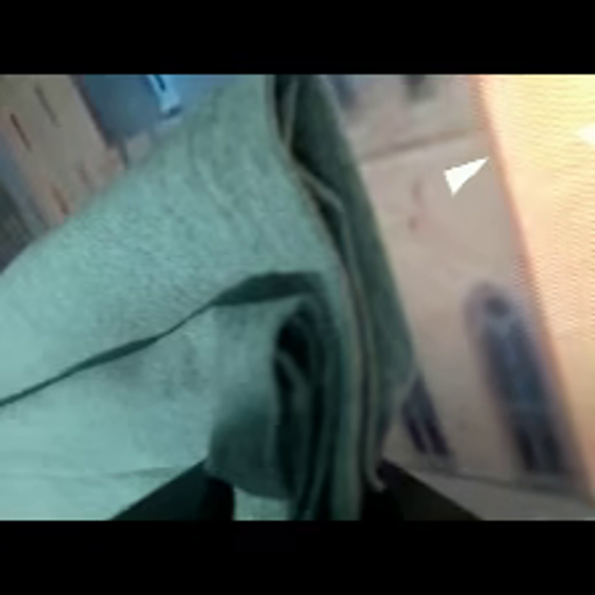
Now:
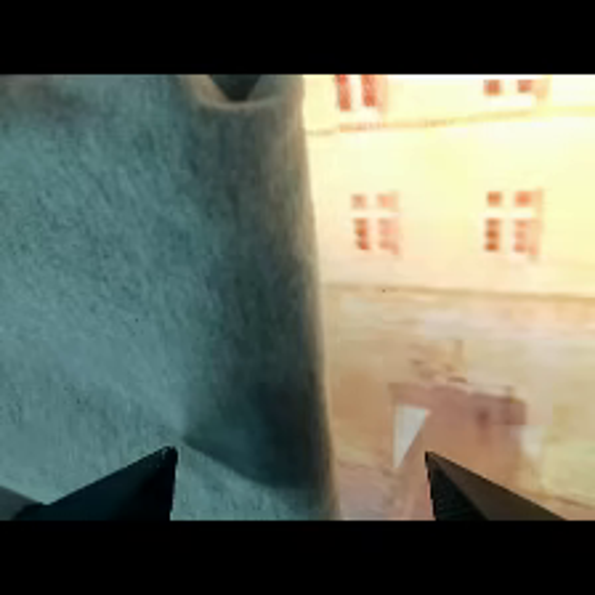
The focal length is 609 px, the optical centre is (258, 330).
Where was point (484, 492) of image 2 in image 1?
on the gripper
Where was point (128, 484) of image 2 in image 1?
on the gripper
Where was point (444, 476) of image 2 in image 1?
on the gripper
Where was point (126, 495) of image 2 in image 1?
on the gripper
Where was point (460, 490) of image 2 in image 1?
on the gripper
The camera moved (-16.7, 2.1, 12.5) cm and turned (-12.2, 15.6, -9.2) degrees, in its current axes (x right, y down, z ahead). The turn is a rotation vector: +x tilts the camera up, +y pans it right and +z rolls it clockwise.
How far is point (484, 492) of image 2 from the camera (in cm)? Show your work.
Same point in image 1: it moves with the camera, so can't triangulate
Estimated depth ≈ 15.7 cm
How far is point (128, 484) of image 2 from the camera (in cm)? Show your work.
Same point in image 1: it moves with the camera, so can't triangulate
Estimated depth ≈ 16.1 cm
